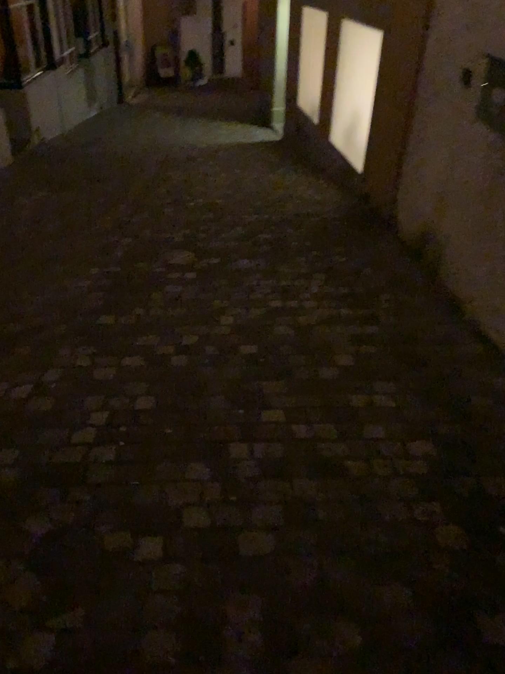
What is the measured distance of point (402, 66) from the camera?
413 centimetres

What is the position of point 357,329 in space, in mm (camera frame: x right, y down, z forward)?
(521, -3, 2738)

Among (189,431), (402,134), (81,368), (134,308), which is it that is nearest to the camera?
(189,431)

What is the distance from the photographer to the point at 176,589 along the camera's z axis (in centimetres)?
142

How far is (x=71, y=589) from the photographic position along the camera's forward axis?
4.60 feet

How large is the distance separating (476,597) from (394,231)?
3115 millimetres

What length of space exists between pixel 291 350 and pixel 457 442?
84cm

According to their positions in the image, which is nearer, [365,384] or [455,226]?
[365,384]

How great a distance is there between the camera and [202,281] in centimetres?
324

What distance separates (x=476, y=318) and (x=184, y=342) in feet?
4.76

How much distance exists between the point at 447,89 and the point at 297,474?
2518 mm

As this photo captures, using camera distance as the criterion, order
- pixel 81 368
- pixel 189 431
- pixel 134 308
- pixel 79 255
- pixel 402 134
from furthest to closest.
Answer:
pixel 402 134 → pixel 79 255 → pixel 134 308 → pixel 81 368 → pixel 189 431

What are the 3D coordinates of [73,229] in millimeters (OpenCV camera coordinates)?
(-1270, -718, 3990)

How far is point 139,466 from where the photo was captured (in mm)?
1819

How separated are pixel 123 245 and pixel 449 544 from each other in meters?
2.90

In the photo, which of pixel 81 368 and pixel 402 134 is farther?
pixel 402 134

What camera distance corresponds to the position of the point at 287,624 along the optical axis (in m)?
1.36

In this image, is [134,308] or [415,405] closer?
[415,405]

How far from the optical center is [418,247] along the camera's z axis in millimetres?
3516

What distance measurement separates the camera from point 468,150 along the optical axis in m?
2.80

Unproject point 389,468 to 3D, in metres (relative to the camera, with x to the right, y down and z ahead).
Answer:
(0.45, 0.46, 1.84)

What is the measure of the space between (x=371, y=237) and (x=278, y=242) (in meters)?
0.71

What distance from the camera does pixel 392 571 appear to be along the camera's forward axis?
58.7 inches
